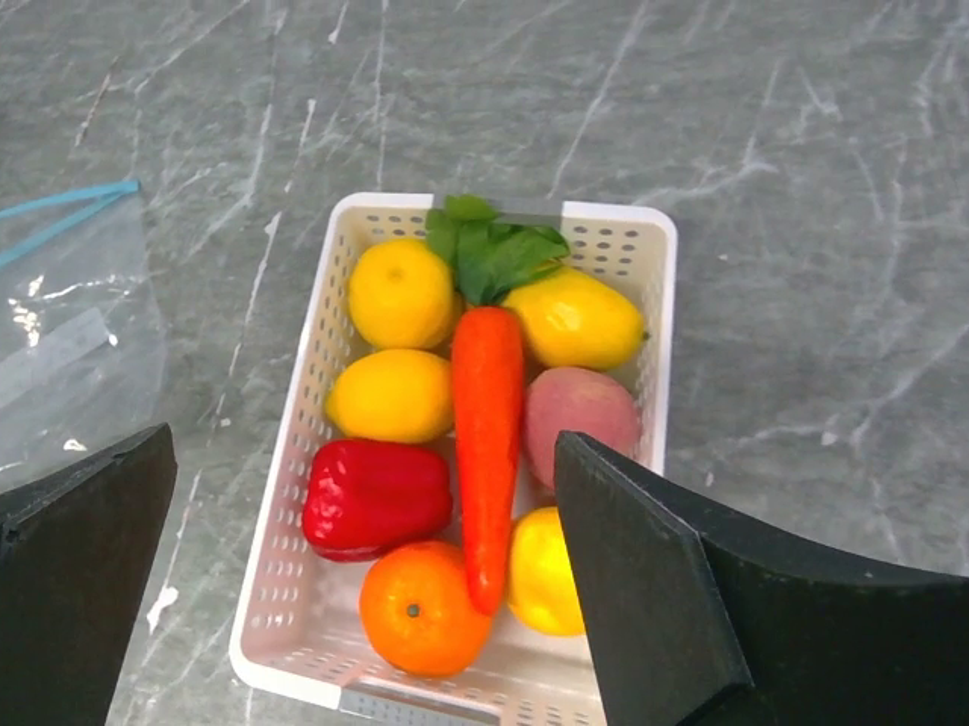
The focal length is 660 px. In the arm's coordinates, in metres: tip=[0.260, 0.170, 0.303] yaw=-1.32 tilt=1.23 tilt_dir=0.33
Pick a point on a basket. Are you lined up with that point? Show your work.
Basket: at (283, 507)
Going straight down, the gripper lands at: (477, 534)
Error right in the image: about -0.113 m
Error up in the image: about 0.018 m
Image right, in the arm's axes = (cos(yaw), sin(yaw)) = (cos(-1.32), sin(-1.32)) = (0.248, -0.969)
Image up, in the arm's axes = (-sin(yaw), cos(yaw)) = (0.969, 0.248)
Move = error right * image right + error up * image up = -0.113 * (0.248, -0.969) + 0.018 * (0.969, 0.248) = (-0.011, 0.114) m
New position = tip + move = (0.260, 0.170) + (-0.011, 0.114) = (0.249, 0.284) m
Length of the move = sqrt((-0.011)^2 + 0.114^2) = 0.115 m
Lined up (within 0.02 m)? 0.115 >= 0.02, so no
